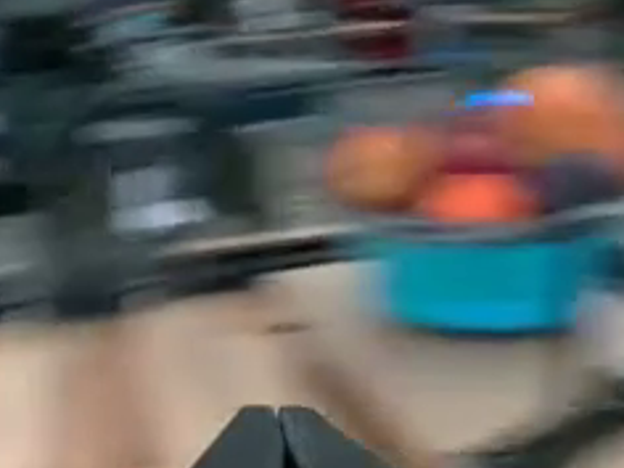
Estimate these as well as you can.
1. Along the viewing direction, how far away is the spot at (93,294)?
I'd say 0.720 m.
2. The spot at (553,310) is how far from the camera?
0.526 m.
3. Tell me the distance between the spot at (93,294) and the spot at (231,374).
The distance is about 0.189 m.
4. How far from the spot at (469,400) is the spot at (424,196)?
Looks like 0.147 m.
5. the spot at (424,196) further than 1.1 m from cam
nope
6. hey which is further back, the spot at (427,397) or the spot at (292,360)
The spot at (292,360) is further.
